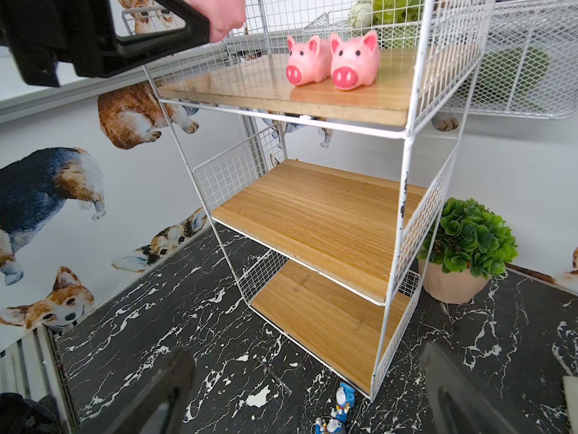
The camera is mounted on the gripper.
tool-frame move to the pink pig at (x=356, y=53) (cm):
right: 2.9, up: 10.8, forward: 12.5
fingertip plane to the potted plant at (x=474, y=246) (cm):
25.0
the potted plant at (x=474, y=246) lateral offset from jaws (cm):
right: 24.8
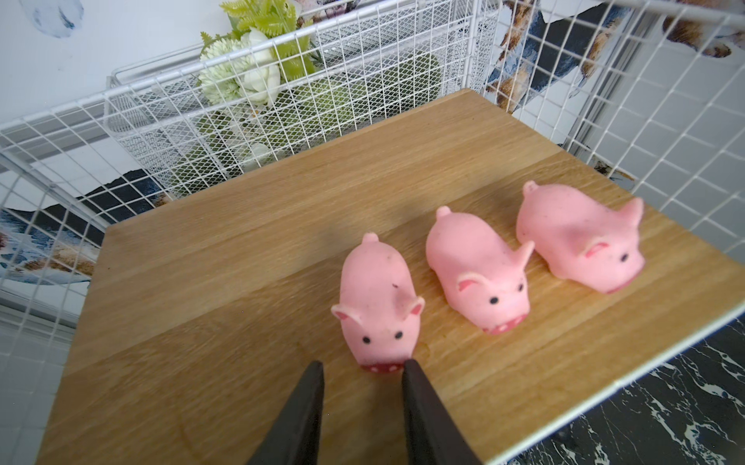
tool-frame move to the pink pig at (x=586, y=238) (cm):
right: 8.2, up: 4.1, forward: 2.2
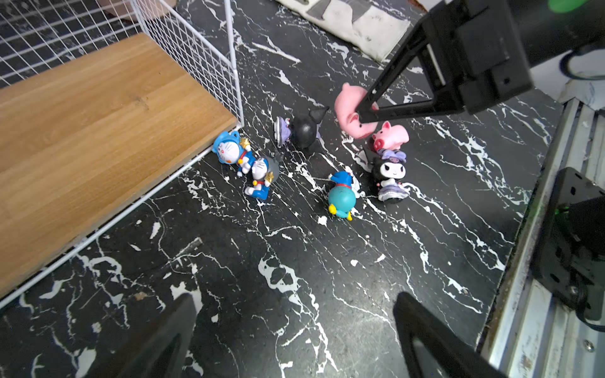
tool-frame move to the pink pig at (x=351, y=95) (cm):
right: 5.0, up: 6.9, forward: 14.0
